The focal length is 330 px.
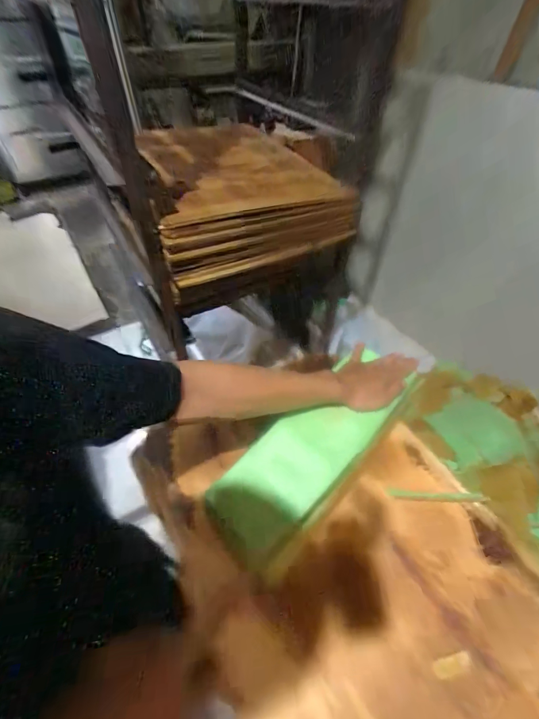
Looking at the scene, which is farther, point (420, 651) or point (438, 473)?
point (438, 473)

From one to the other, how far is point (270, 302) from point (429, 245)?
0.824m

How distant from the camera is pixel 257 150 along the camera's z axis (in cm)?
90.1

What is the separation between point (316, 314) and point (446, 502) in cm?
97.1

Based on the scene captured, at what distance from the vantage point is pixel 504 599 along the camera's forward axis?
1.424ft

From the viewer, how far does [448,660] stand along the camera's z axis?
390mm

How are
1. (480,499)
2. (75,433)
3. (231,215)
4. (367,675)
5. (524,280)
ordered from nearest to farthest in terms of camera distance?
(75,433), (367,675), (480,499), (231,215), (524,280)

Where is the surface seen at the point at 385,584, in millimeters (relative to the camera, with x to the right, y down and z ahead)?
(158, 305, 443)

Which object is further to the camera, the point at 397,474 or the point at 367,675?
the point at 397,474

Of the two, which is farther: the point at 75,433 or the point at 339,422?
the point at 339,422

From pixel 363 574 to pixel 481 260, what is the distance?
153.6 cm

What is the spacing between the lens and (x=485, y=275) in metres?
1.508

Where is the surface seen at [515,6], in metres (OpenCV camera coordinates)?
(0.798, -1.147, 1.058)

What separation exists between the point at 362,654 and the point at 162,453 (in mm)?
397

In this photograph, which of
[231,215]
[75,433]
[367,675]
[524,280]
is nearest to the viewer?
[75,433]

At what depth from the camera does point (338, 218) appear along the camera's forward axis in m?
0.718

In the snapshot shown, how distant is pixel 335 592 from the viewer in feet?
1.459

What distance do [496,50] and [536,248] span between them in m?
0.739

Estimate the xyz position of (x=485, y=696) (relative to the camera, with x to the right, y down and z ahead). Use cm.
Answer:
(24.4, 38.0, 36.7)

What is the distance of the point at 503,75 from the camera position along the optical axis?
1.215 m

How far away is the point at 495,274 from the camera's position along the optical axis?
4.857 feet

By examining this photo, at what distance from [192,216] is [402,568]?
0.672 meters

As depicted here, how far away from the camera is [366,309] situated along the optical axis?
6.258ft
